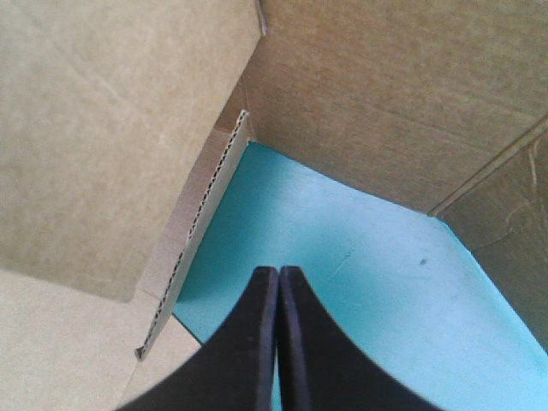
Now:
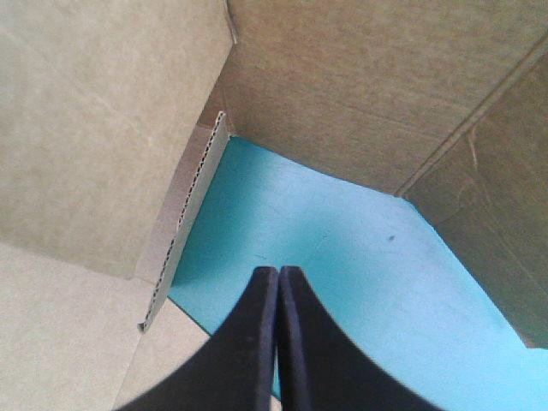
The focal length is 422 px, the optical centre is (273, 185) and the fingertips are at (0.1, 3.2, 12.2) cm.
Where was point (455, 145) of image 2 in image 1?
[510, 161]
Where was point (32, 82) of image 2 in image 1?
[17, 52]
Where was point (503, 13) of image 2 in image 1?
out of view
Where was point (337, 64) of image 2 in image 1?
[381, 61]
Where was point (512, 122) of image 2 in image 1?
out of view
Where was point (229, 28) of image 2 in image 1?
[258, 17]
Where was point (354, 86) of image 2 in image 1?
[398, 88]
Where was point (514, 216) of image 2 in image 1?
out of view
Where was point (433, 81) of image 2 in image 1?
[495, 84]
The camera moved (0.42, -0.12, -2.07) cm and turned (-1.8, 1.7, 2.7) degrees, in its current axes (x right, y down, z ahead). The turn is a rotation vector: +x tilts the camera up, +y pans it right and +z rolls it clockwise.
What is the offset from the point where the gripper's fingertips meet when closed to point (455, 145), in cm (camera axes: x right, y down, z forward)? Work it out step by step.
Same point in image 1: (510, 161)
Lens distortion: small
Corrected for the turn = (510, 161) rotated by (1.8, -1.7, -2.7) degrees = (493, 137)
Parallax in x = 493 - 455 = 38 px
Pixels from centre = 493 - 273 = 220 px
Depth = (focal length · move right - pixels from centre · move ahead) / parallax = (422 · 0.42 - 220 · (-2.07)) / 38 = (177.24 - (-455.4)) / 38 = 632.64 / 38 = 16.6 cm
Right of the camera = (x - centre x) · depth / focal length = (455 - 273) · 16.6 / 422 = 7.2 cm
Down from the camera = (y - centre y) · depth / focal length = (145 - 185) · 16.6 / 422 = -1.6 cm
Offset = (right, down, depth) - fingertips = (7.2, -1.6, 16.6) - (0.1, 3.2, 12.2) = (7.1, -4.8, 4.4) cm
Between the fingers? no
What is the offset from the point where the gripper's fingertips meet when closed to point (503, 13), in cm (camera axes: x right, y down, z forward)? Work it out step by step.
Same point in image 1: out of view, so can't triangulate
Estimated depth ≈ 10.5 cm
Right of the camera = (x - centre x) · depth / focal length = (503 - 273) · 10.5 / 422 = 5.7 cm
Down from the camera = (y - centre y) · depth / focal length = (13 - 185) · 10.5 / 422 = -4.3 cm
Offset = (right, down, depth) - fingertips = (5.7, -4.3, 10.5) - (0.1, 3.2, 12.2) = (5.6, -7.5, -1.7) cm
Between the fingers? no
